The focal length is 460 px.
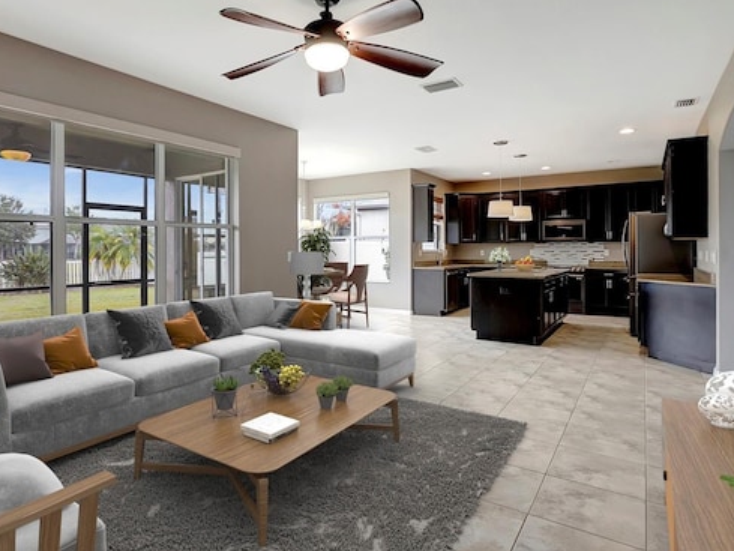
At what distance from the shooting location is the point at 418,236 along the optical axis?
878cm

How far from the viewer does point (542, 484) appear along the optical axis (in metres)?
2.56

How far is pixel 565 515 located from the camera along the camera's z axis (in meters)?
2.27

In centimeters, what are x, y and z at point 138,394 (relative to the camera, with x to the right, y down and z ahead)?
(-156, 81, 299)

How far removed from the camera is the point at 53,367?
290cm

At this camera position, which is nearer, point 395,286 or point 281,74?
point 281,74

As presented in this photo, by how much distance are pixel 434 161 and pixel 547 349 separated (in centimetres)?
376

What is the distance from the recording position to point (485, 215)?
10.0m

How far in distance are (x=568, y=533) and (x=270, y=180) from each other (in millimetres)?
4586

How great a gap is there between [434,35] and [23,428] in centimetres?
365

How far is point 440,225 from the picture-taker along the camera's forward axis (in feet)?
32.8

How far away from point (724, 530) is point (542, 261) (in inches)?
355

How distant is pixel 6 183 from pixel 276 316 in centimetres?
260

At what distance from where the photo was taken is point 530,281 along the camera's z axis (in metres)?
6.17

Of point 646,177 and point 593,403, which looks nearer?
point 593,403

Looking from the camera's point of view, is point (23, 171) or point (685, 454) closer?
point (685, 454)

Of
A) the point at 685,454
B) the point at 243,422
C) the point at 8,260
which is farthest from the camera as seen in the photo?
the point at 8,260

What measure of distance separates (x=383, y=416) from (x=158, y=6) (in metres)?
3.16

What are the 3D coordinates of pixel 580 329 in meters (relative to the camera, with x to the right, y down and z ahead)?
(3.25, 0.83, 7.42)

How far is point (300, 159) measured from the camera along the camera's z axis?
7.68 meters

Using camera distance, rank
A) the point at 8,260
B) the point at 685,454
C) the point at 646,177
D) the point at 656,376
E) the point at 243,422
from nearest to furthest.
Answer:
1. the point at 685,454
2. the point at 243,422
3. the point at 8,260
4. the point at 656,376
5. the point at 646,177

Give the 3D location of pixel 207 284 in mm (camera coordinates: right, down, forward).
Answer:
(-1789, 101, 4977)

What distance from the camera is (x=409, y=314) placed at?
8.78 m
